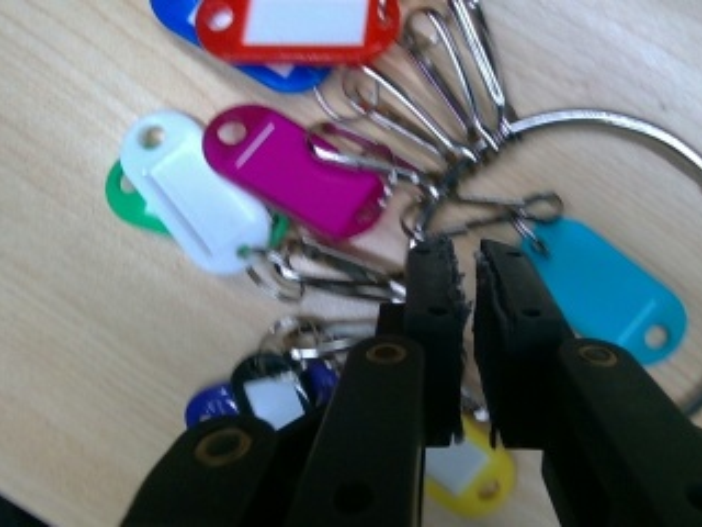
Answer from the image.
Prompt: Find the distance between the magenta tag at (327, 194) and the camera.
Response: 11.6cm

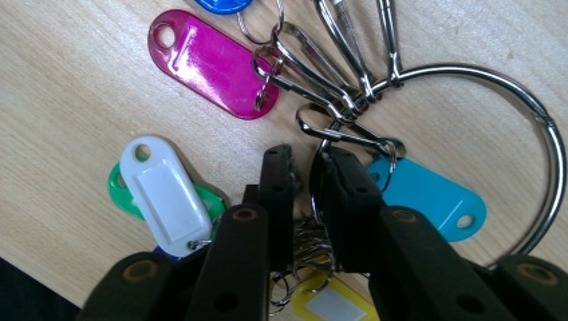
Prompt: Find the distance between the magenta tag at (201, 58) and the camera.
Response: 9.8cm

